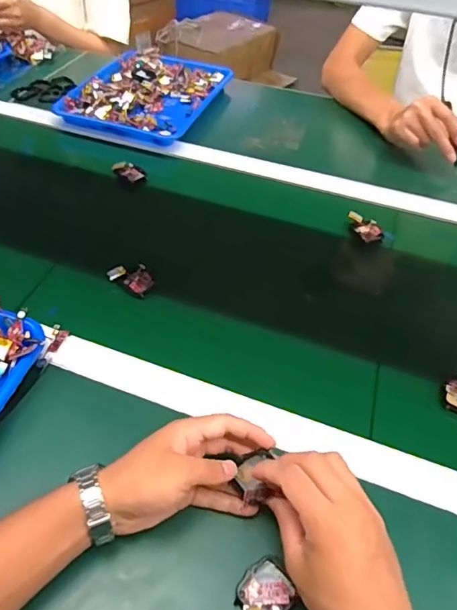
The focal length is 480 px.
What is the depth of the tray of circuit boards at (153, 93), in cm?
93.5
